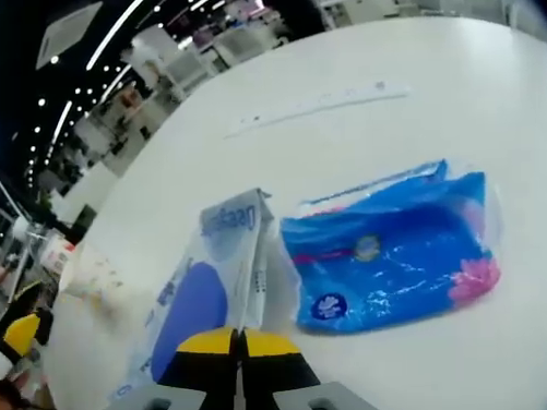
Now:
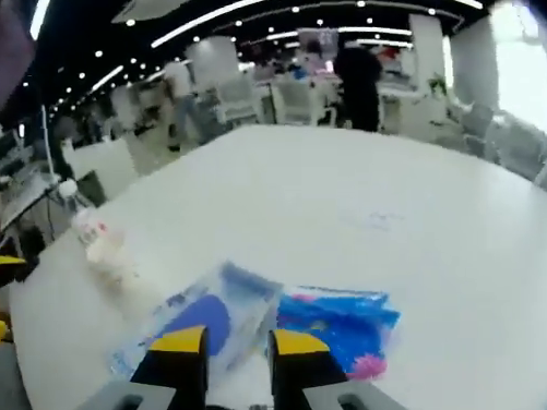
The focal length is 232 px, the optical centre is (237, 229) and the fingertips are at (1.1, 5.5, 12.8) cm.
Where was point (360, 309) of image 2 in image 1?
[419, 192]
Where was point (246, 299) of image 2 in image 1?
[231, 243]
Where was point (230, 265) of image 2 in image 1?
[206, 212]
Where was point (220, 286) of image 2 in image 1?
[204, 247]
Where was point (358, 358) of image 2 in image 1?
[453, 274]
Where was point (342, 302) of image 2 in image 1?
[389, 193]
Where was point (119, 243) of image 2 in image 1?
[80, 251]
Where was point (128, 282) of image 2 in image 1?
[111, 296]
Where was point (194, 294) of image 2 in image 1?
[181, 274]
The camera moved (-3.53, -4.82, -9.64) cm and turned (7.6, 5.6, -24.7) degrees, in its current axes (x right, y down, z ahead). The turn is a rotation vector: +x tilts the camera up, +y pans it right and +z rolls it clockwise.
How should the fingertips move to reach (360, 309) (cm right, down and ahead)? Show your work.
In image 1: (419, 192)
Lens distortion: too large to triangulate
Depth by eye ≈ 20.7 cm
Right of the camera ≈ 12.9 cm
Down from the camera ≈ 8.4 cm
From the fingertips = (right, down, depth) − fingertips = (12.9, 8.4, 20.7) − (1.1, 5.5, 12.8) = (11.8, 2.9, 7.9) cm
Between the fingers? no
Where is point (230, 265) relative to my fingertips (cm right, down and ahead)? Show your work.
In image 1: (206, 212)
Lens distortion: small
Corrected for the turn = (206, 212) rotated by (-7.6, -5.6, 24.7) degrees = (187, 225)
Shift in x = 187 − 230 = -43 px
Pixels from centre = 187 − 237 = -50 px
Depth = (focal length × move right − pixels from centre × move ahead) ÷ shift = (232 × (-3.53) − (-50) × (-9.64)) ÷ (-43) = (-818.96 − 482) ÷ (-43) = -1300.96 ÷ (-43) = 30.3 cm
Right of the camera = (x − centre x) × depth ÷ focal length = (230 − 237) × 30.3 ÷ 232 = -0.9 cm
Down from the camera = (y − centre y) × depth ÷ focal length = (265 − 229) × 30.3 ÷ 232 = 4.7 cm
From the fingertips = (right, down, depth) − fingertips = (-0.9, 4.7, 30.3) − (1.1, 5.5, 12.8) = (-2.0, -0.8, 17.5) cm
Between the fingers? no
